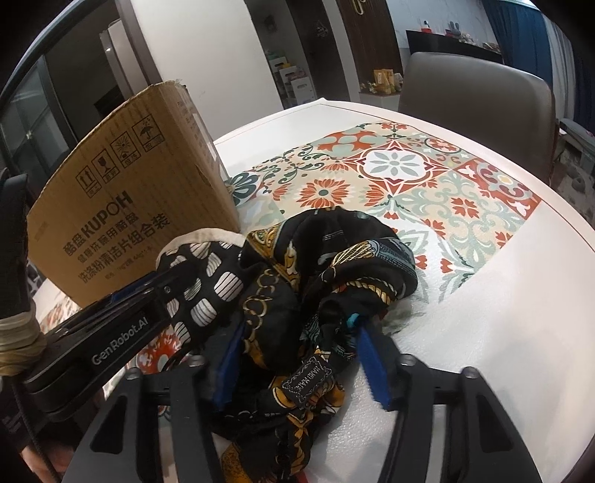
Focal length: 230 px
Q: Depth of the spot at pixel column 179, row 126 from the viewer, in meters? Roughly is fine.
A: 0.12 m
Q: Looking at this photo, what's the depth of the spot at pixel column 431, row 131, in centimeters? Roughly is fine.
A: 26 cm
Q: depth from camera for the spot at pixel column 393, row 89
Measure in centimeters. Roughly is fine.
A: 171 cm
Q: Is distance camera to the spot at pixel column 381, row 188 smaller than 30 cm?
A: Yes
